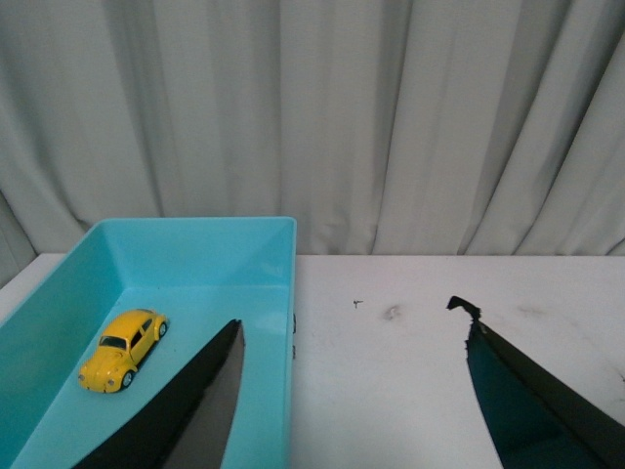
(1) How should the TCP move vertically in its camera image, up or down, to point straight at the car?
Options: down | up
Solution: down
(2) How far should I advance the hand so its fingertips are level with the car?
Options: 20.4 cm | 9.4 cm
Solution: 20.4 cm
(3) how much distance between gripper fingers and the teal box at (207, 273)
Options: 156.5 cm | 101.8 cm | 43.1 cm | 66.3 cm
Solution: 43.1 cm
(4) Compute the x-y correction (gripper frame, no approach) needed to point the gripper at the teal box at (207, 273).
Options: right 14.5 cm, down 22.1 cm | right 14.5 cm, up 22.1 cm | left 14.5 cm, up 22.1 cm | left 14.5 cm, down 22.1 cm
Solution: left 14.5 cm, down 22.1 cm
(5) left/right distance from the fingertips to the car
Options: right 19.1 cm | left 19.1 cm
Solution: left 19.1 cm
